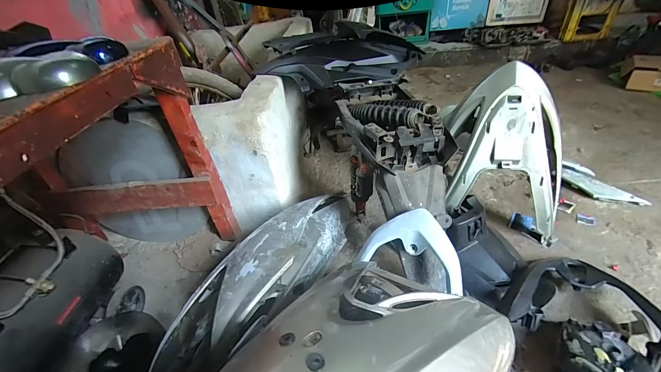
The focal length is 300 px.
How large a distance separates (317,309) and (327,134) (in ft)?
3.463

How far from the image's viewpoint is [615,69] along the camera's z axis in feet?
5.609

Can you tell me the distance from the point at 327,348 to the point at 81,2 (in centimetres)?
149.1

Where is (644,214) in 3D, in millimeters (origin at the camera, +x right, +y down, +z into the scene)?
(1004, 90, 965)

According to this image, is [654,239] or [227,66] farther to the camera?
[227,66]

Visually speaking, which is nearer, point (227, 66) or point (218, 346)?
point (218, 346)

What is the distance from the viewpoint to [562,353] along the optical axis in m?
0.628

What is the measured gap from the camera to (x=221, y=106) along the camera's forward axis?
832 millimetres

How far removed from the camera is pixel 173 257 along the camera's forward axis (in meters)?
1.010

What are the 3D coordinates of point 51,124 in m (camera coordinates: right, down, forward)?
(-0.360, -0.079, 0.390)

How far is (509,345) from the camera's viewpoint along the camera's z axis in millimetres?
499

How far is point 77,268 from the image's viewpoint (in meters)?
0.728

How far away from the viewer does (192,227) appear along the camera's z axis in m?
1.027

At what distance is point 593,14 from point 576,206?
1.554 metres

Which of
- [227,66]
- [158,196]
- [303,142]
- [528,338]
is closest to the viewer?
[528,338]

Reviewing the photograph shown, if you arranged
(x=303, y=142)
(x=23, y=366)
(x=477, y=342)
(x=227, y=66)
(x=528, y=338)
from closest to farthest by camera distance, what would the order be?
(x=477, y=342) → (x=23, y=366) → (x=528, y=338) → (x=303, y=142) → (x=227, y=66)

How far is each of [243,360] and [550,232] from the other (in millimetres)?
940

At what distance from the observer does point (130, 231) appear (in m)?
1.045

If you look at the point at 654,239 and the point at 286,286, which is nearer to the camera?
the point at 286,286

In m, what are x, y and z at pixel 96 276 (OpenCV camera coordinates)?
(-0.577, 0.222, 0.743)

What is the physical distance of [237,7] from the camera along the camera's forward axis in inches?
84.19

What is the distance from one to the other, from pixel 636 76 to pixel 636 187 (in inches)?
33.60

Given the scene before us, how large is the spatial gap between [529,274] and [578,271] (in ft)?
0.615
